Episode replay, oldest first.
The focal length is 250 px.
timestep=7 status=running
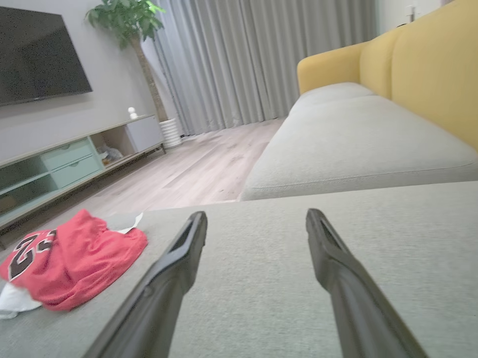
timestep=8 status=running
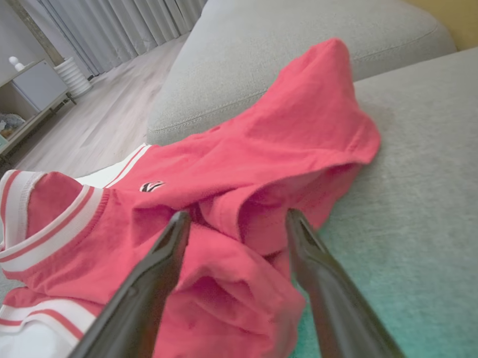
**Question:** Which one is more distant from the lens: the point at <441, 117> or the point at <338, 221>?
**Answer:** point at <441, 117>

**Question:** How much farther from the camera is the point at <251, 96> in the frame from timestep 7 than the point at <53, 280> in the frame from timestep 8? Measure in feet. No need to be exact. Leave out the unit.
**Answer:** 12

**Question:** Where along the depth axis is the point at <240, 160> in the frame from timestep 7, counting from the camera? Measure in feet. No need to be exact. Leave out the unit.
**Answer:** 7

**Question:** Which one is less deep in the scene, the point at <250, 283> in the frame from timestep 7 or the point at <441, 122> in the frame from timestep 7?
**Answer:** point at <250, 283> in the frame from timestep 7

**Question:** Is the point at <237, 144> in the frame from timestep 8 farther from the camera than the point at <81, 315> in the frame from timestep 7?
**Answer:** No.

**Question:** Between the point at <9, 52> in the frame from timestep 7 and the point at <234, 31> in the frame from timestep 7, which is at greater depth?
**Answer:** point at <234, 31> in the frame from timestep 7

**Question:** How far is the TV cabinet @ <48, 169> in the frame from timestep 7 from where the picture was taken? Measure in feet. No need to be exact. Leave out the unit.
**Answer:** 6

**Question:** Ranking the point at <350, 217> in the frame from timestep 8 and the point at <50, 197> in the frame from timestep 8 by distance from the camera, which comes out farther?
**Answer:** point at <50, 197> in the frame from timestep 8

